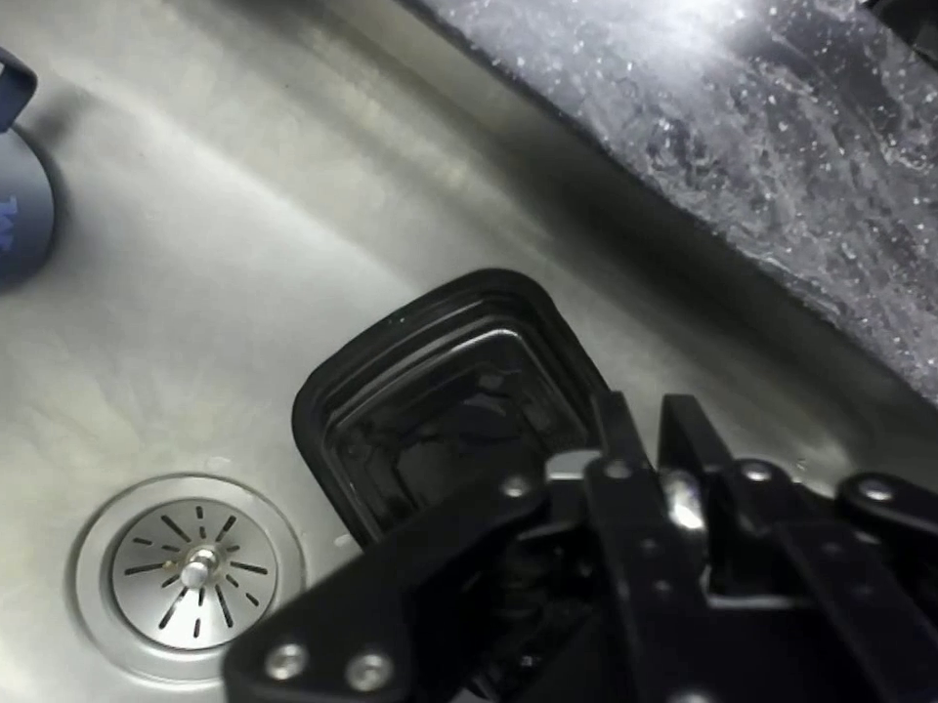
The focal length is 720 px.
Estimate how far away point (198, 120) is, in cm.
35.2
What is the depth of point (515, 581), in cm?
12.1
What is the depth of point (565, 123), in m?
0.224
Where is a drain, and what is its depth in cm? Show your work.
Location: (193, 559)
Edge pixels: (111, 574), (277, 574)
Size in pixels = 277 − 111 = 166 px
Physical size ≈ 8.5 cm
Distance from the camera = focal length × physical size ÷ size in pixels = 720 × 8.5 ÷ 166 = 36.9 cm
